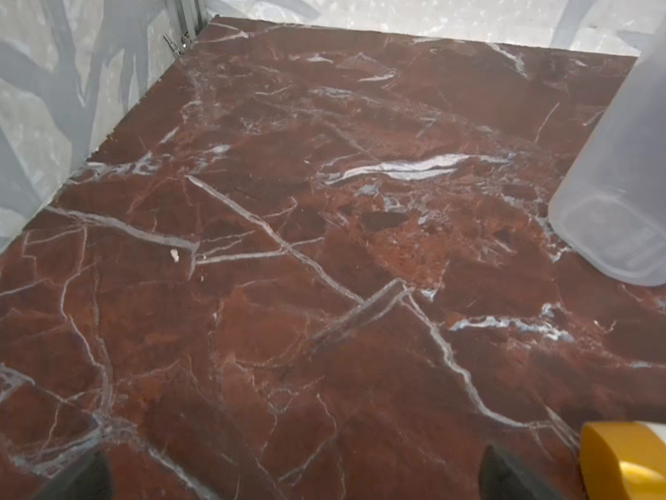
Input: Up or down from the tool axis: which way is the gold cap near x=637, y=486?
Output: down
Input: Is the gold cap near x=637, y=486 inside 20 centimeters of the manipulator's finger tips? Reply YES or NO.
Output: YES
